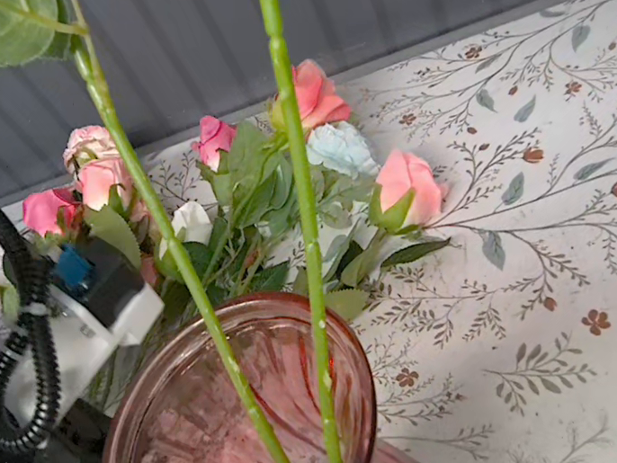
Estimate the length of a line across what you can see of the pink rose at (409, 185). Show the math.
Real size ≈ 5.3 cm
Opposite edges: (409, 154), (409, 226)
Apparent size = 226 - 154 = 72 px
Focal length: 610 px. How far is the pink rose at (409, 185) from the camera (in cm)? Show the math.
Depth = focal length × real size / apparent size = 610 × 5.3 / 72 = 44.9 cm
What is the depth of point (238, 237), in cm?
51.6
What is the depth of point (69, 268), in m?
0.319
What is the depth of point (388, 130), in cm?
56.9
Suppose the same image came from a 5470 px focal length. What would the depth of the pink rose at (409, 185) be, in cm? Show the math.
Depth = focal length × real size / apparent size = 5470 × 5.3 / 72 = 402.7 cm
